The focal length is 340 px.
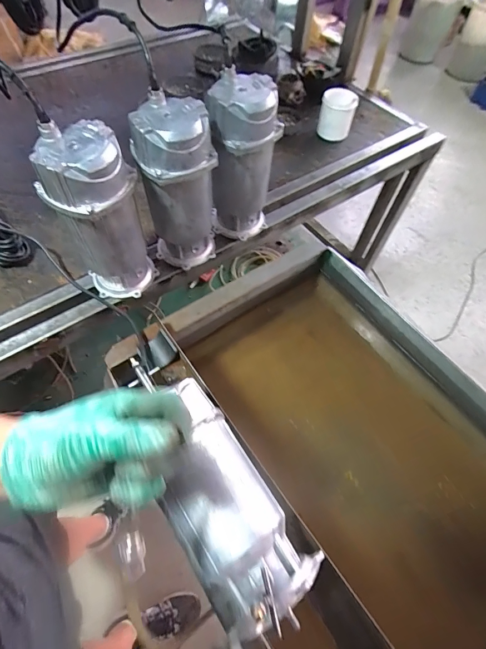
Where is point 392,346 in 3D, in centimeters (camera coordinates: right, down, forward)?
(34.6, 5.1, 79.5)

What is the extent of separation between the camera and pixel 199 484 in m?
0.426

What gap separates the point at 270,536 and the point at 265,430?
380mm

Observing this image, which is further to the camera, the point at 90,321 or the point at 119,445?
the point at 90,321

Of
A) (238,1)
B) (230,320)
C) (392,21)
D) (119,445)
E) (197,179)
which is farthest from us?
(238,1)

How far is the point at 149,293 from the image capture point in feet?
2.535

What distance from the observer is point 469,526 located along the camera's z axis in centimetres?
66.9

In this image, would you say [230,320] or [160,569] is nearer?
[230,320]

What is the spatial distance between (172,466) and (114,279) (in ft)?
1.411

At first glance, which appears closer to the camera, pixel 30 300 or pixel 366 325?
pixel 30 300

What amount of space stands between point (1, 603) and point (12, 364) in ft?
1.459

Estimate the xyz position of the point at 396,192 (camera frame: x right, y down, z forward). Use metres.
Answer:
(0.559, -0.482, 1.258)

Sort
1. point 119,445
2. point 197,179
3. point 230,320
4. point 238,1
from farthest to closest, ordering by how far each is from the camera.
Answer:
1. point 238,1
2. point 230,320
3. point 197,179
4. point 119,445

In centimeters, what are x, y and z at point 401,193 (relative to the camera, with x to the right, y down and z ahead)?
(57.4, -47.3, 125.0)

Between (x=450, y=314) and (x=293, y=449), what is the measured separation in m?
1.396

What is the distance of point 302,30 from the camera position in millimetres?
1257

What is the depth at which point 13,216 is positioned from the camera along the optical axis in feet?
2.754

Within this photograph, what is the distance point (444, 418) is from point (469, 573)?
10.92 inches

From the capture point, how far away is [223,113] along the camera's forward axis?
59.0 centimetres

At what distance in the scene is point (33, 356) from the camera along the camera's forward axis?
26.73 inches

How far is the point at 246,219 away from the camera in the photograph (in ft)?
2.569

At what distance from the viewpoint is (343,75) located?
1178mm

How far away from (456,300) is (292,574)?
1.802 metres
